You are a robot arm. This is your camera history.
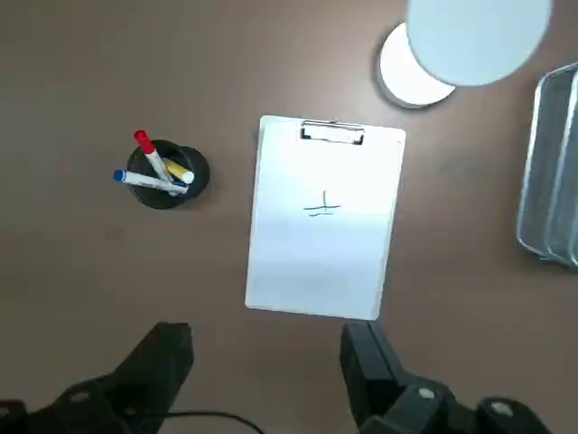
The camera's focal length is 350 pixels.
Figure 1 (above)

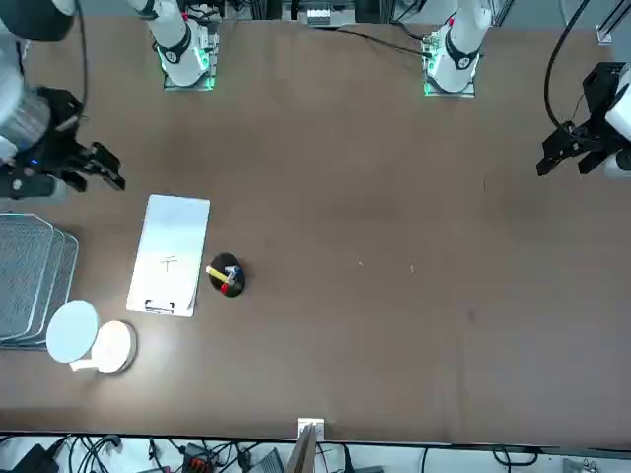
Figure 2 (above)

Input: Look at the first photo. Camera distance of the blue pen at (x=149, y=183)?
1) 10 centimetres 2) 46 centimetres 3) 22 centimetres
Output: 2
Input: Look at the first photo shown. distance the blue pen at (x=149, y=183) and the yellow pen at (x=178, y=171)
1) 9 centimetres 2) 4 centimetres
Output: 2
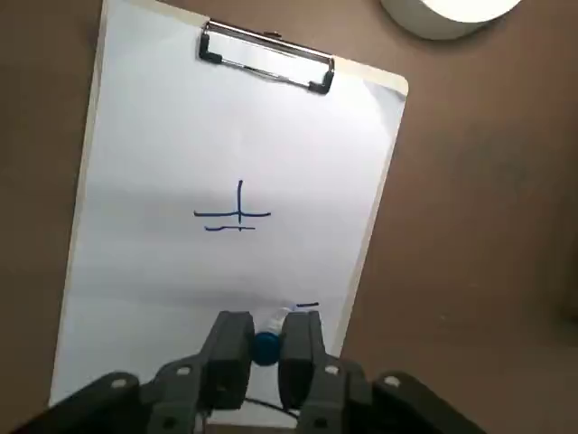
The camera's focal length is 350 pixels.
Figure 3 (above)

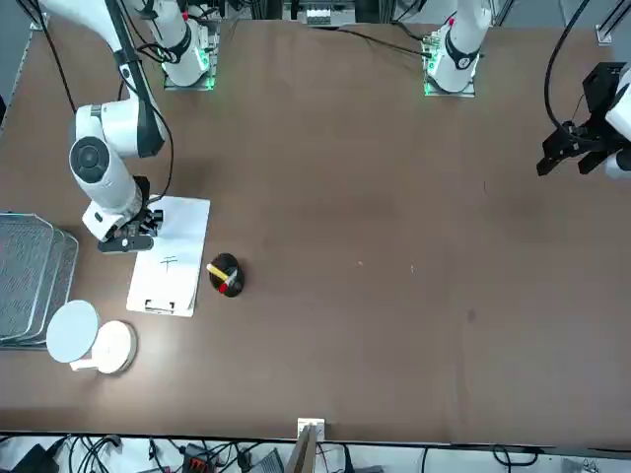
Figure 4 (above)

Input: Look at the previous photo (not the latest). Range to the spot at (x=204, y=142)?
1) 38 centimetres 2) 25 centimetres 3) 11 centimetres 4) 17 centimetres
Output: 2
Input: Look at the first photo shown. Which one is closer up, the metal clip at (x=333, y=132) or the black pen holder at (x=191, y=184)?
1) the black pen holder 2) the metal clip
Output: 1
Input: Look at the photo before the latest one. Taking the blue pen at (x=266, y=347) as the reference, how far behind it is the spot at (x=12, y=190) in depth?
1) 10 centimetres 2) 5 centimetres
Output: 1
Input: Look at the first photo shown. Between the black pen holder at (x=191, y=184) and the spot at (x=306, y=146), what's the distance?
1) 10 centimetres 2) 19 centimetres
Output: 2
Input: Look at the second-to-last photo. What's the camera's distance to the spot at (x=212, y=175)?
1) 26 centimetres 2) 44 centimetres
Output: 1
